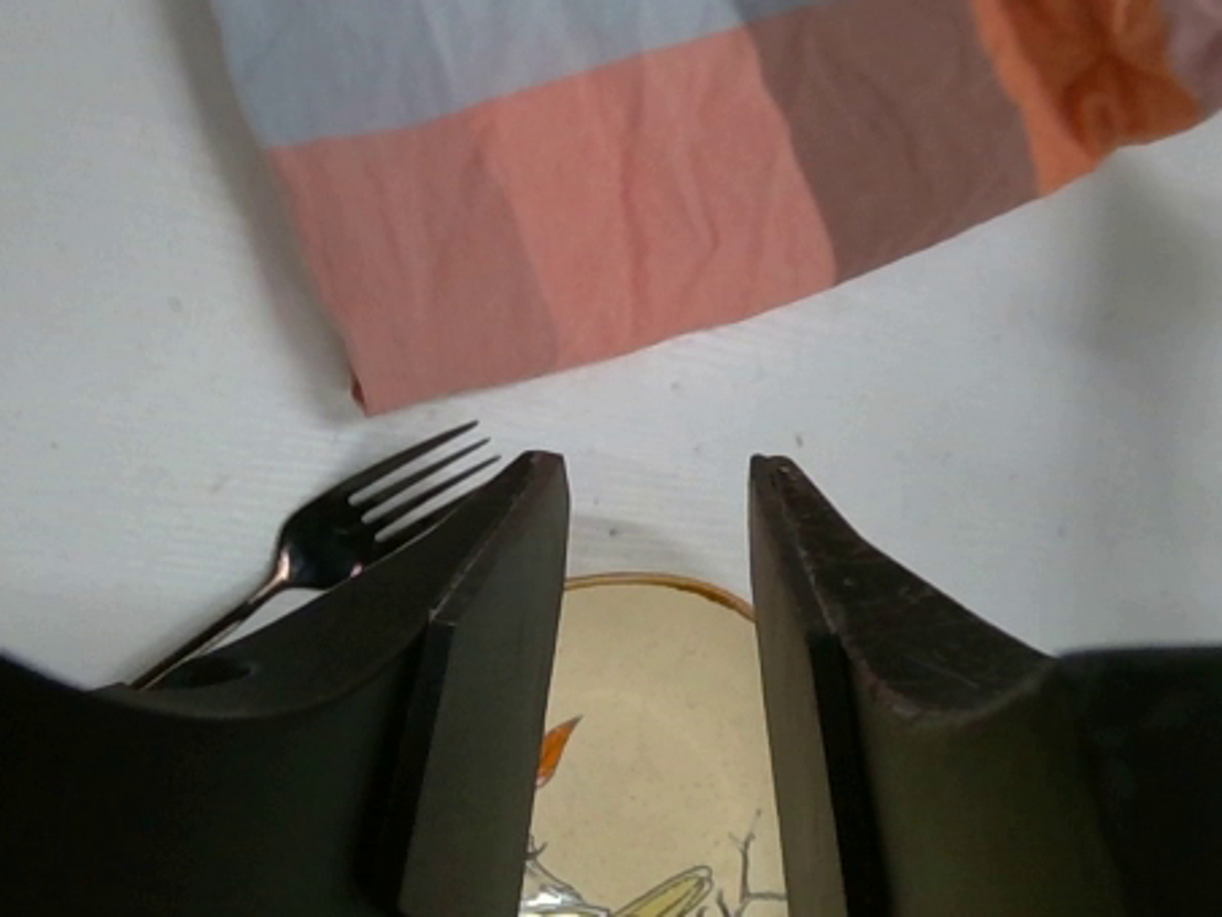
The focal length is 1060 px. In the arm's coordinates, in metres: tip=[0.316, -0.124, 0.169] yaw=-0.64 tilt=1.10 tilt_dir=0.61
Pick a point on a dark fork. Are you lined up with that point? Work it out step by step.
Dark fork: at (352, 527)
Where the gripper would land, going straight down: (372, 480)
Offset right in the picture: about -0.005 m
Offset up in the picture: about -0.012 m
Picture right, in the arm's axes = (cos(yaw), sin(yaw)) = (cos(-0.64), sin(-0.64)) = (0.802, -0.597)
Picture up, in the arm's axes = (-sin(yaw), cos(yaw)) = (0.597, 0.802)
Move = offset right * picture right + offset up * picture up = -0.005 * (0.802, -0.597) + (-0.012) * (0.597, 0.802) = (-0.011, -0.007) m
Goal = tip + move = (0.316, -0.124) + (-0.011, -0.007) = (0.305, -0.131) m
Length of the move = sqrt((-0.011)^2 + (-0.007)^2) = 0.013 m
Lined up (within 0.02 m)? 0.013 < 0.02, so yes
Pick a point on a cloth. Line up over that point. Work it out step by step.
Cloth: at (646, 14)
Where the gripper would land, going straight down: (372, 480)
Offset right in the picture: about 0.075 m
Offset up in the picture: about 0.141 m
Picture right, in the arm's axes = (cos(yaw), sin(yaw)) = (cos(-0.64), sin(-0.64)) = (0.802, -0.597)
Picture up, in the arm's axes = (-sin(yaw), cos(yaw)) = (0.597, 0.802)
Move = offset right * picture right + offset up * picture up = 0.075 * (0.802, -0.597) + 0.141 * (0.597, 0.802) = (0.144, 0.068) m
Goal = tip + move = (0.316, -0.124) + (0.144, 0.068) = (0.460, -0.056) m
Length of the move = sqrt(0.144^2 + 0.068^2) = 0.159 m
Lined up before the move (within 0.02 m)? 0.159 >= 0.02, so no
